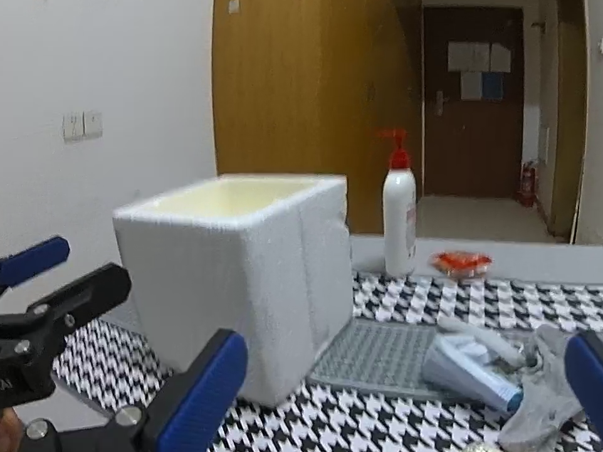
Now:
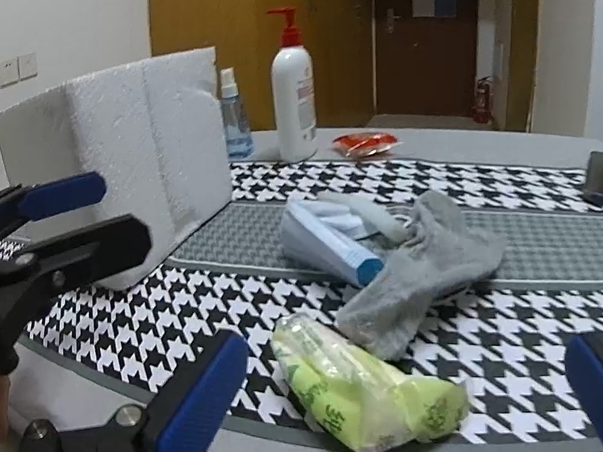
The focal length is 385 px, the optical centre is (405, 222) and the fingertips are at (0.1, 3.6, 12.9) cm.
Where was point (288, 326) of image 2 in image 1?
[473, 451]
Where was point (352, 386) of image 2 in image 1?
out of view
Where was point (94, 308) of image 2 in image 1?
[242, 421]
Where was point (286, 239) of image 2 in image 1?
[431, 368]
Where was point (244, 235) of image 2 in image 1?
[378, 356]
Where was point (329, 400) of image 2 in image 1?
out of view
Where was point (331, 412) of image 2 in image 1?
out of view
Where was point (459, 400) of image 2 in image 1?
out of view
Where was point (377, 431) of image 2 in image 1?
out of view
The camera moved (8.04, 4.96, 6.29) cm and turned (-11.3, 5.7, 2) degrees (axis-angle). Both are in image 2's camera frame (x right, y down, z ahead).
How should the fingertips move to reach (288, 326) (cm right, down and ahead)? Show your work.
Same point in image 1: (473, 451)
Lens distortion: too large to triangulate
Depth by eye: about 17.4 cm
Right of the camera: about -5.6 cm
Down from the camera: about 5.0 cm
Offset = (right, down, depth) - fingertips = (-5.6, 5.0, 17.4) - (0.1, 3.6, 12.9) = (-5.7, 1.4, 4.5) cm
Would the fingertips close on that exact spot? no
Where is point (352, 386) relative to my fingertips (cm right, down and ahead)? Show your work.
Same point in image 1: out of view, so can't triangulate
Depth by eye: about 14.1 cm
Right of the camera: about -2.1 cm
Down from the camera: about 6.5 cm
Offset = (right, down, depth) - fingertips = (-2.1, 6.5, 14.1) - (0.1, 3.6, 12.9) = (-2.2, 2.9, 1.2) cm
Would the fingertips close on that exact spot? no
